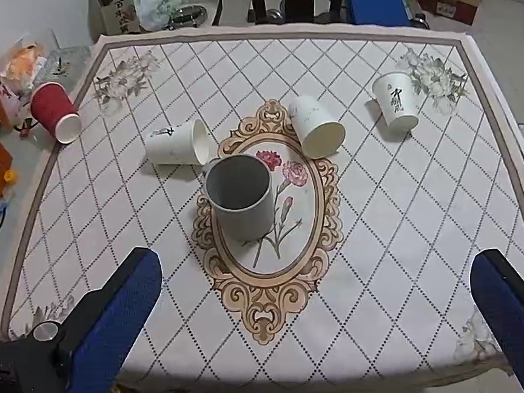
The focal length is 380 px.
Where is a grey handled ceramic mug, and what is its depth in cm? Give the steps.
Position in the image: (241, 197)
Edge pixels: (232, 155), (251, 243)
Size in the image = √((251 - 232)² + (243 - 155)²) = 90 px
Real size ≈ 12.1 cm
Distance from the camera = focal length · real size / size in the image = 380 · 12.1 / 90 = 51.1 cm
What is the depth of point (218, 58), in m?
0.74
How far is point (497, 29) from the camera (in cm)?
215.8
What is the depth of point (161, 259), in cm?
47.5
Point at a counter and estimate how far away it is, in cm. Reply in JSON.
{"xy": [415, 248], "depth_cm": 49.9}
